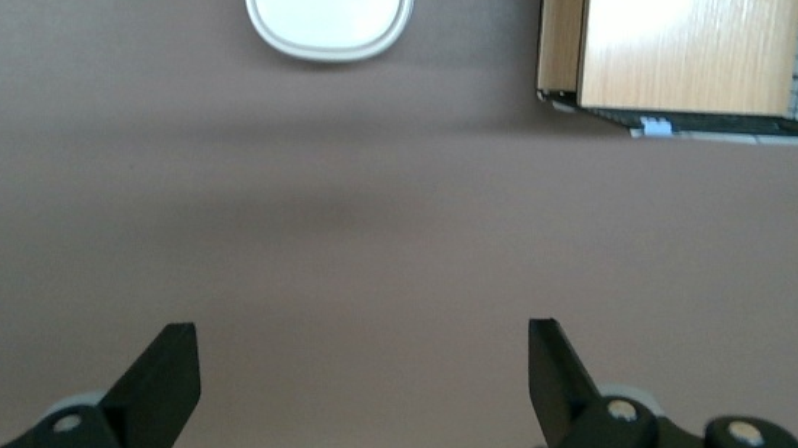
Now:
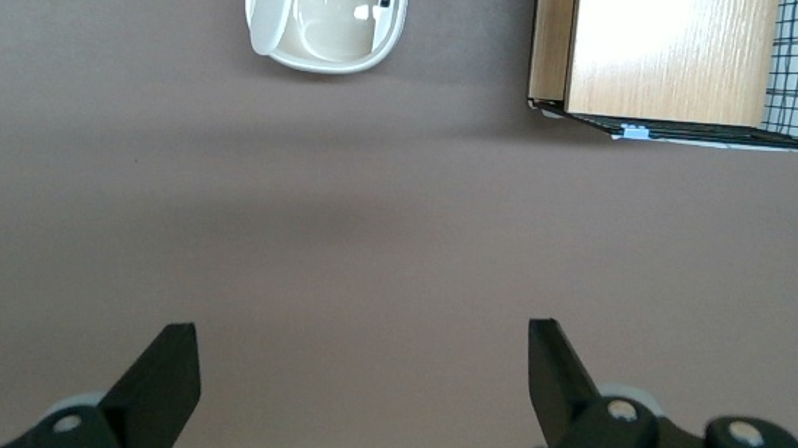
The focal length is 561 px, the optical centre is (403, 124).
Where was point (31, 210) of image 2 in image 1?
[28, 219]
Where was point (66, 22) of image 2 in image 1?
[54, 24]
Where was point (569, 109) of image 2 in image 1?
[582, 102]
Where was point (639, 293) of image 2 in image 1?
[656, 286]
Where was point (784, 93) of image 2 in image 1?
out of view
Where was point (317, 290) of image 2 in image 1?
[324, 292]
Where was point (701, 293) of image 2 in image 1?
[721, 285]
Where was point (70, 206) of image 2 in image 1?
[68, 213]
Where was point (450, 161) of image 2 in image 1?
[457, 156]
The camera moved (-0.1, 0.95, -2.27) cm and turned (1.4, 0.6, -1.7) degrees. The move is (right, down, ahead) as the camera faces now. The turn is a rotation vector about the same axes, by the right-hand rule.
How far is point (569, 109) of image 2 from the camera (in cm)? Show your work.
Same point in image 1: (582, 102)
Lens distortion: small
Without the rotation = (582, 102) rotated by (-1.4, -0.6, 1.7) degrees = (576, 121)
Shift in y = 121 − 109 = 12 px
Pixels from centre = 121 − 124 = -3 px
Depth = (focal length × move down − pixels from centre × move ahead) / shift = (561 × 0.95 − (-3) × (-2.27)) / 12 = (532.95 − 6.81) / 12 = 526.14 / 12 = 43.8 cm
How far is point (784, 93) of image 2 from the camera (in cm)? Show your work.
Same point in image 1: out of view, so can't triangulate
Estimated depth ≈ 41.4 cm
